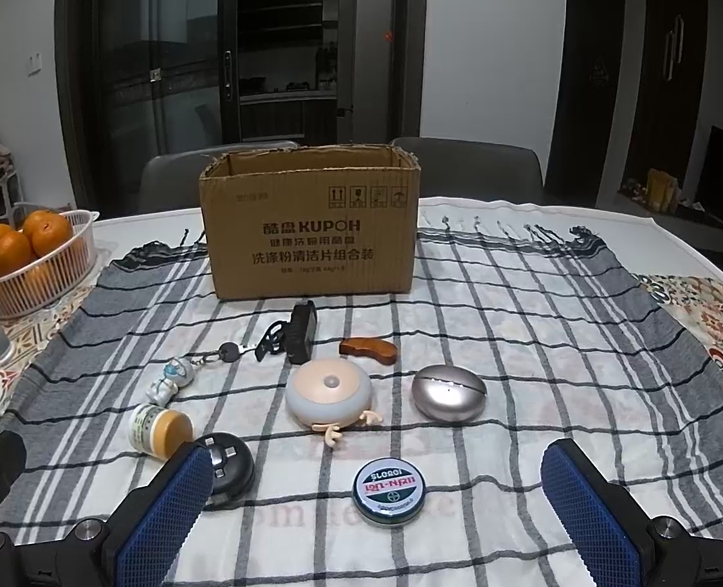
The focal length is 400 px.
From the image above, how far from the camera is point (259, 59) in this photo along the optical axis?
317.3 cm

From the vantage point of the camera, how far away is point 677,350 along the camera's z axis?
1.223ft

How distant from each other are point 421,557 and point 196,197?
0.78 meters

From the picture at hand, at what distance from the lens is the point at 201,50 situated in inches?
52.16

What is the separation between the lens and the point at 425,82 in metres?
1.38

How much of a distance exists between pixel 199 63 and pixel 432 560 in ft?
5.81

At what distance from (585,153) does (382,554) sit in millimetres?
3399

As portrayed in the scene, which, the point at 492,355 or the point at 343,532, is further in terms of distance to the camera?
the point at 492,355

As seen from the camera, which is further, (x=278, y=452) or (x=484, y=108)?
(x=484, y=108)

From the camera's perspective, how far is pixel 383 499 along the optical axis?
0.754ft

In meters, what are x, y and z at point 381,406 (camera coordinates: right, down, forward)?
(0.017, 0.094, 0.324)

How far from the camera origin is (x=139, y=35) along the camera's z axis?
4.056 ft

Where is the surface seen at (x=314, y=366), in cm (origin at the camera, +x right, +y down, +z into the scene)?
(-3.8, 5.9, 32.1)

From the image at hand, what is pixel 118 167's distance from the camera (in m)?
1.56

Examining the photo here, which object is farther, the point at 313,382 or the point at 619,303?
the point at 619,303

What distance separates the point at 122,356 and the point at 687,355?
65.6 centimetres

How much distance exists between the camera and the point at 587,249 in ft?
1.98

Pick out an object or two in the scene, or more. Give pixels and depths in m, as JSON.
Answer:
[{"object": "round peach lamp", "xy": [329, 395], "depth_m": 0.294}, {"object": "open cardboard box", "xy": [311, 224], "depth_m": 0.410}, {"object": "plaid cloth", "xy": [531, 337], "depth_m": 0.400}, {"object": "black charger", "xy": [300, 331], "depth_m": 0.367}, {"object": "figurine keychain", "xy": [174, 377], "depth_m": 0.323}, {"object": "black round gadget", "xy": [226, 465], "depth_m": 0.242}]
